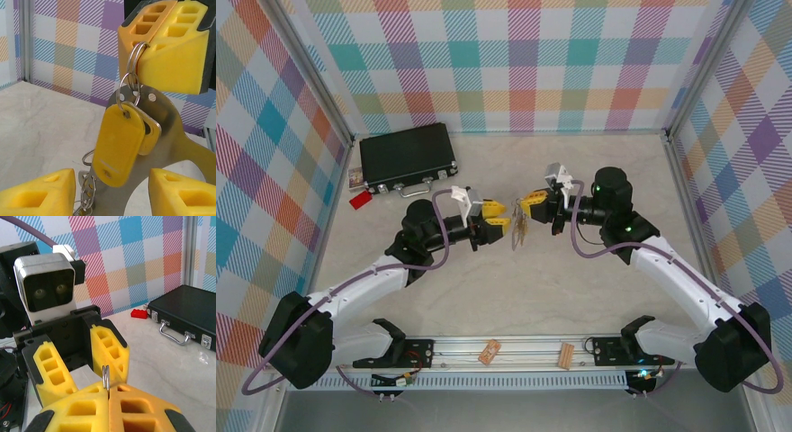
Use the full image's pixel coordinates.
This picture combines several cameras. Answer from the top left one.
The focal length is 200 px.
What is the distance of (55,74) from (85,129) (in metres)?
0.350

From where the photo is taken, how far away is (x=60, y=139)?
0.521 m

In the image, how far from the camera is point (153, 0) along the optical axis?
5.22 inches

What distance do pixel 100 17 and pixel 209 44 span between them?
2.137 feet

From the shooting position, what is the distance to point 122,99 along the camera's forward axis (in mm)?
98

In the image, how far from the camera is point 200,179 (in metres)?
0.480

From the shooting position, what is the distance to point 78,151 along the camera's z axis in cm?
49.5

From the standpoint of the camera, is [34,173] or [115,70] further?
[115,70]

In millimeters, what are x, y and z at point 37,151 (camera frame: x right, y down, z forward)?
(-165, 102, 469)

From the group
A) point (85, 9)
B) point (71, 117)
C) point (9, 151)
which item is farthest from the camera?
point (85, 9)

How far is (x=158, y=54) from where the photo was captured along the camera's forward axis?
9.1 cm

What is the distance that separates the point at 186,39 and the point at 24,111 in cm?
59.0

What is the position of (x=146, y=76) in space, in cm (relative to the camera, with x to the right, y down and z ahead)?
(1.8, -1.5, 9.4)

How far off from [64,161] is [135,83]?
0.401 metres

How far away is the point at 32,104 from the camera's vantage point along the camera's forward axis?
64.8 centimetres

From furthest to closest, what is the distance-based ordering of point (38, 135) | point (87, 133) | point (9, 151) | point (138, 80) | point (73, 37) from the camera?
point (73, 37) → point (87, 133) → point (38, 135) → point (9, 151) → point (138, 80)

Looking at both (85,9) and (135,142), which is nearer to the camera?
(135,142)

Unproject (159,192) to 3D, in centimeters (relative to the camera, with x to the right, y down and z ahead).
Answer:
(1.9, 3.2, 7.5)

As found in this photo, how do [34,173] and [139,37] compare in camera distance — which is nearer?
[139,37]

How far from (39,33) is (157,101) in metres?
0.791

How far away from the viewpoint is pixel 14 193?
7.0 centimetres

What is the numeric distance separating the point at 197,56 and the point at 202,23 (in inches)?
0.74

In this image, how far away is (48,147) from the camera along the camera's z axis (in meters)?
0.488
